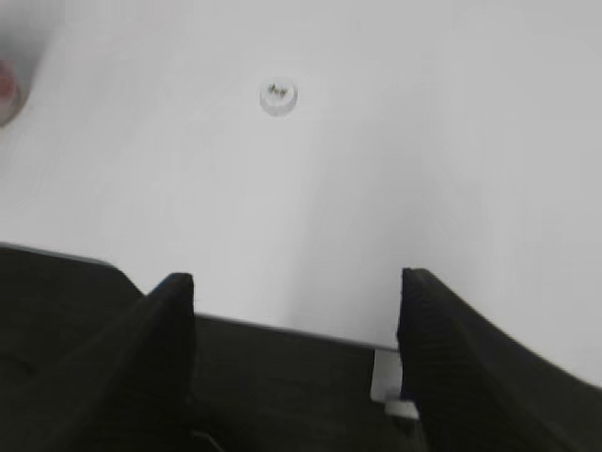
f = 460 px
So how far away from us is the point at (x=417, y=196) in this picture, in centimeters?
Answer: I'd estimate 36.9 centimeters.
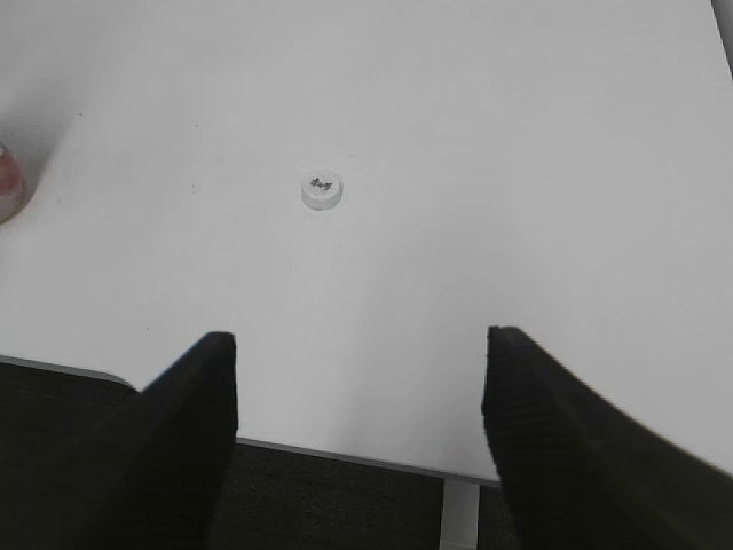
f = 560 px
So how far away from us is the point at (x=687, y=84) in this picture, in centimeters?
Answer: I'd estimate 51.2 centimeters.
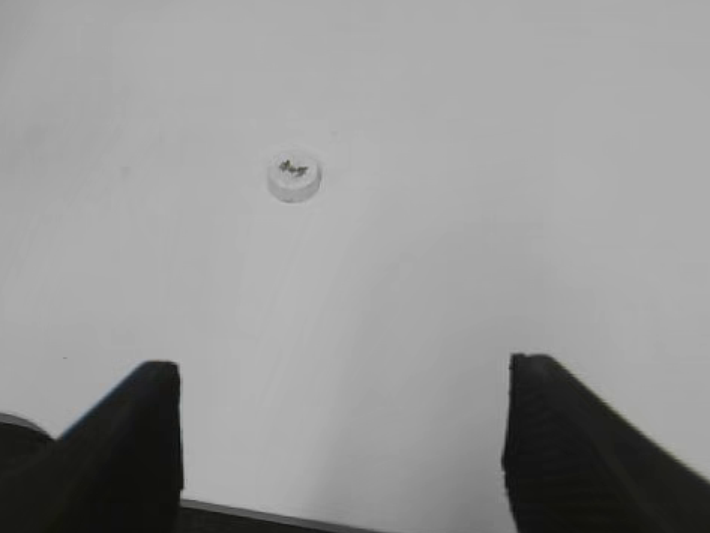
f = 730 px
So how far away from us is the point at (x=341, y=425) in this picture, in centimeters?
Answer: I'd estimate 36.0 centimeters.
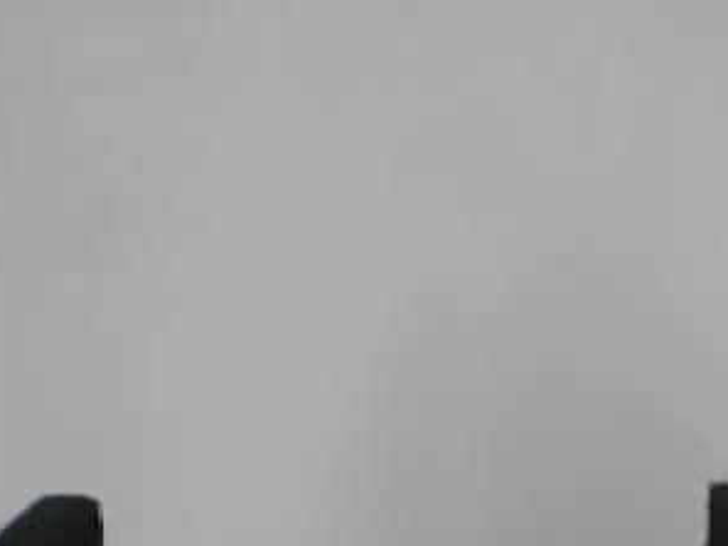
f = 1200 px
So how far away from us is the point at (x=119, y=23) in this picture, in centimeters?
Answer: I'd estimate 53.0 centimeters.
